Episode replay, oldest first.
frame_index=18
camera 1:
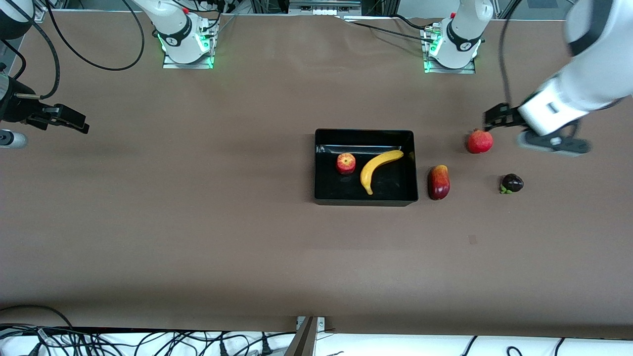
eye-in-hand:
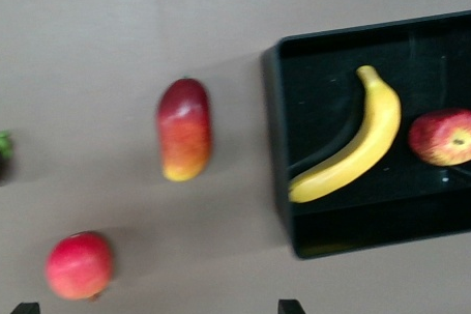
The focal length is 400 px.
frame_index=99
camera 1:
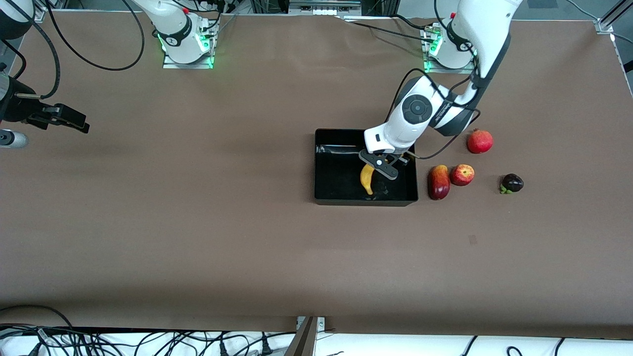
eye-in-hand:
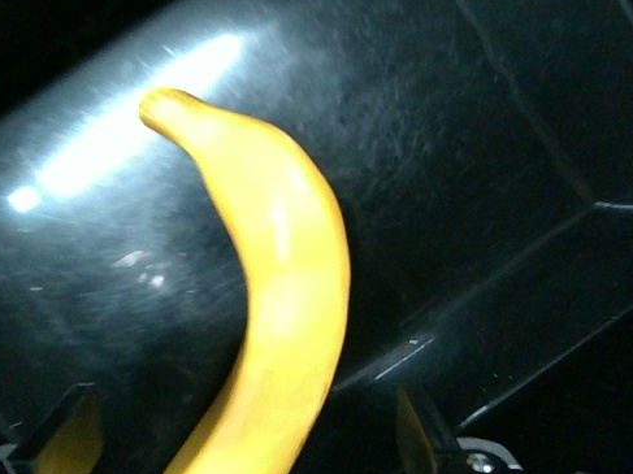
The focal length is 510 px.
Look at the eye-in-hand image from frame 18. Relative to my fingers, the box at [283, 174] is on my right.
